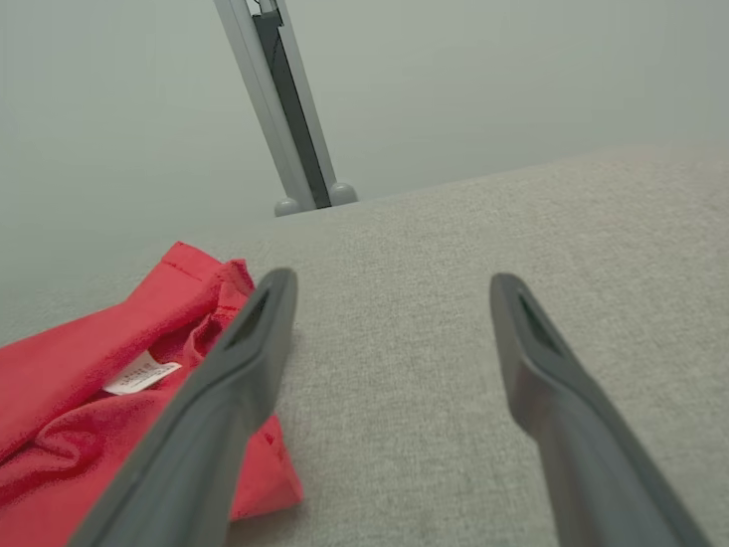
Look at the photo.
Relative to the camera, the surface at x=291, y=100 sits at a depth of 69 centimetres.
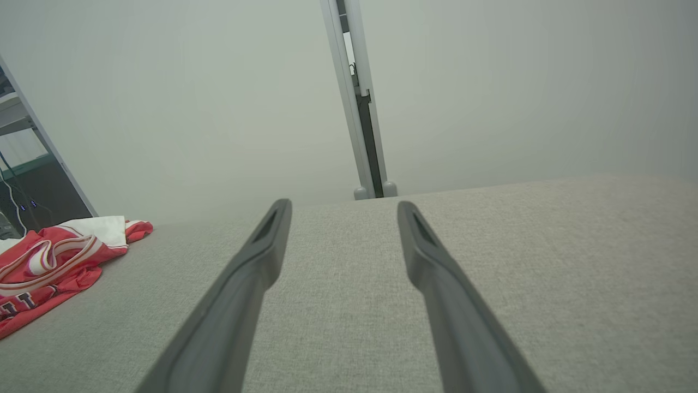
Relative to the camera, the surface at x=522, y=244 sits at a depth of 27 centimetres.
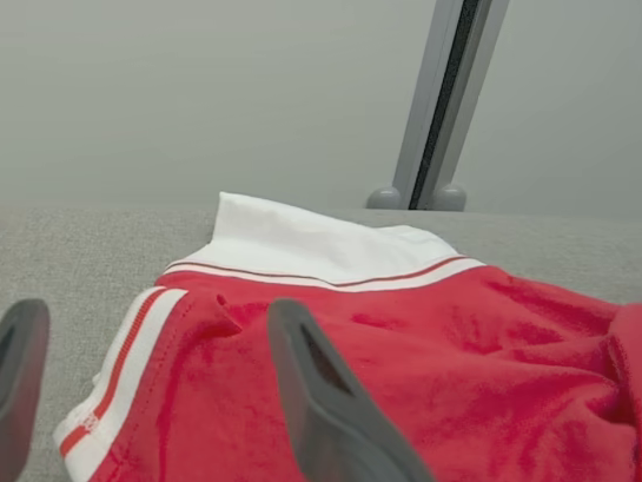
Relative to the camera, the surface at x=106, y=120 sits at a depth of 66 centimetres.
